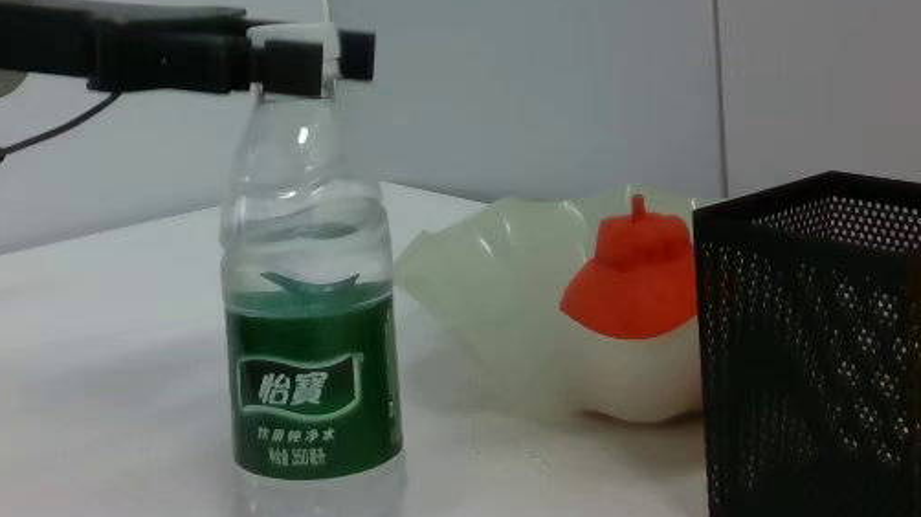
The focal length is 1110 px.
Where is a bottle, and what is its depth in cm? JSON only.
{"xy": [307, 237], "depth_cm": 36.3}
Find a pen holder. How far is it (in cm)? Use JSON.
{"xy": [808, 264], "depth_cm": 31.7}
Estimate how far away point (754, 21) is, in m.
0.67
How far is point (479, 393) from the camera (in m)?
0.50
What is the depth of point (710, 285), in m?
0.35
